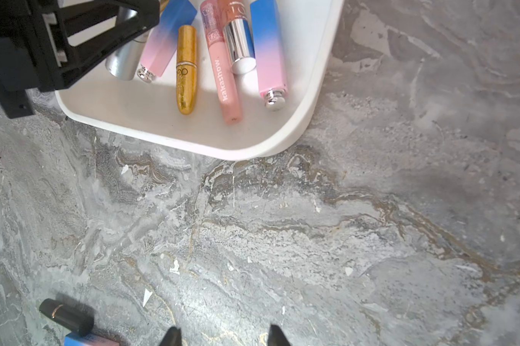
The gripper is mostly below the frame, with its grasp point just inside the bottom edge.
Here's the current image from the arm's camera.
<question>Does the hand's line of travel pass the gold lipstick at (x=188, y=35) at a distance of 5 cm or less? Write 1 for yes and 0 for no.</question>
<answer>0</answer>
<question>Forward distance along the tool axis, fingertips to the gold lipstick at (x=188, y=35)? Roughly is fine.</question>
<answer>8 in</answer>
